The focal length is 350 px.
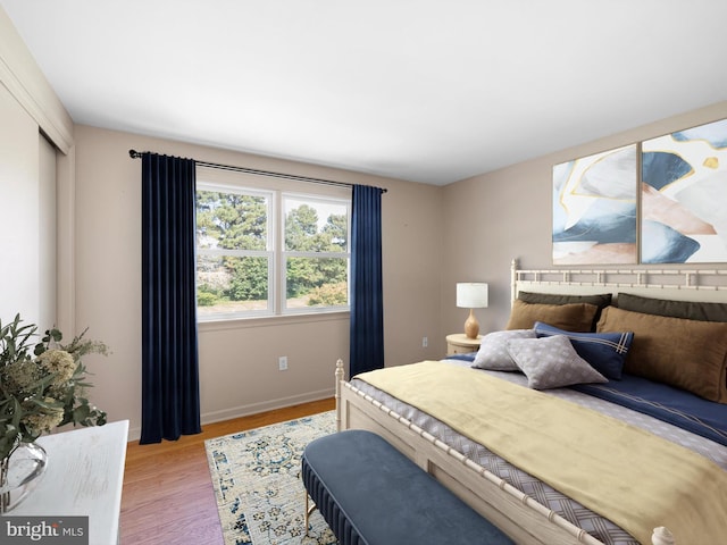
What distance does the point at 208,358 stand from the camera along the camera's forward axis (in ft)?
10.0

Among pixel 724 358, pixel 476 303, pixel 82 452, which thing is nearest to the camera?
pixel 82 452

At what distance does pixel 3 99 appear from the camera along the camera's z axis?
5.14ft

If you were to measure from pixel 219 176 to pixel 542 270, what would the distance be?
308 cm

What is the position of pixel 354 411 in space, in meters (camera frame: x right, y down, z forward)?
(-0.05, 0.86, 2.16)

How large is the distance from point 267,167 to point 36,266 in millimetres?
1900

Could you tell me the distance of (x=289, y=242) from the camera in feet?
11.5

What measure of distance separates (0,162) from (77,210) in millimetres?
1186

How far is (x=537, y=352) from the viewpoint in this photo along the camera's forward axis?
2105 mm

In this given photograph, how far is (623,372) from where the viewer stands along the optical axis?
219 cm

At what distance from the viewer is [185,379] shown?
287 centimetres

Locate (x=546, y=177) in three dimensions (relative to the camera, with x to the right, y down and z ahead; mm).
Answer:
(1719, -889, 3256)

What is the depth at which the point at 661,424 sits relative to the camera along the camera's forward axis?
159 centimetres

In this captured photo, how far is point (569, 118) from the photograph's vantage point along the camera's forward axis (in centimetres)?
251

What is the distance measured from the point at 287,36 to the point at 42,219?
195 centimetres

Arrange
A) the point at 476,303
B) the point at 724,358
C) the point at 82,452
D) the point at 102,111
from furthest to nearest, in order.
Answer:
the point at 476,303, the point at 102,111, the point at 724,358, the point at 82,452

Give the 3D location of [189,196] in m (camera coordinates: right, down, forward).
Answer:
(-1.44, -0.62, 2.87)

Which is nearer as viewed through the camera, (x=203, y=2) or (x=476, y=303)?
(x=203, y=2)

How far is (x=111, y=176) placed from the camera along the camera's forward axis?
2.70 meters

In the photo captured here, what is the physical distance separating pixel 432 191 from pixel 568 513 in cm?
378

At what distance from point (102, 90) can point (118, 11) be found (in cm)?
82

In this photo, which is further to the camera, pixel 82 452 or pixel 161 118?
pixel 161 118
